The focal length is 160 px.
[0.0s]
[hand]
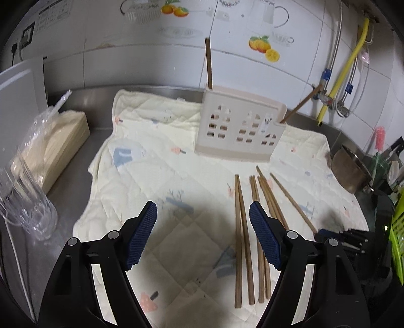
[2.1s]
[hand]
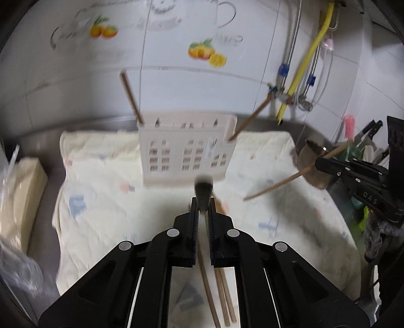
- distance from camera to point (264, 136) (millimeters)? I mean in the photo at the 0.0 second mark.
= 313
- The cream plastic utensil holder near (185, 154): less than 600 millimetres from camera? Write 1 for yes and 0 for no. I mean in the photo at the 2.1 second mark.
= 1
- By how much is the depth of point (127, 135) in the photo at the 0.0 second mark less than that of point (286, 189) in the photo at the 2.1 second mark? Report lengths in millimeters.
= 56
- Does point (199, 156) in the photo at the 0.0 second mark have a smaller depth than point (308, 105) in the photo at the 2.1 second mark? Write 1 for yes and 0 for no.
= 1
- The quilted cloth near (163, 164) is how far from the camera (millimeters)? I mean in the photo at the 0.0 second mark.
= 294
